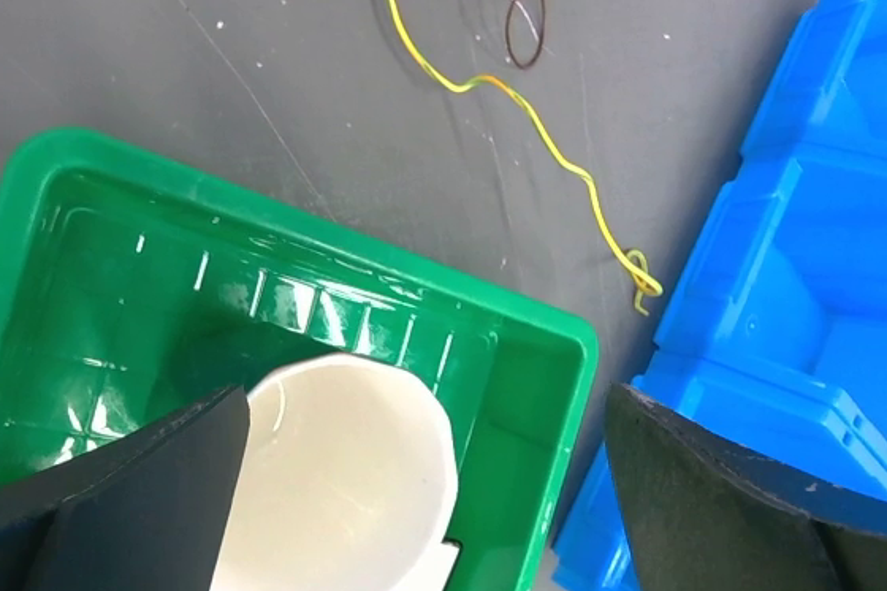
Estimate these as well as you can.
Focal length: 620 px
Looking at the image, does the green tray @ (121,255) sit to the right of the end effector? no
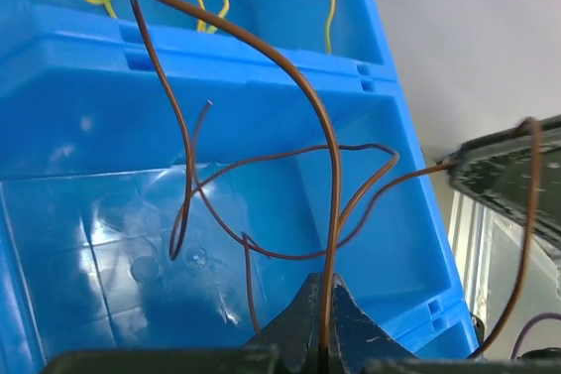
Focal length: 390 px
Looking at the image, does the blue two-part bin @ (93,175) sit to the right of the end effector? no
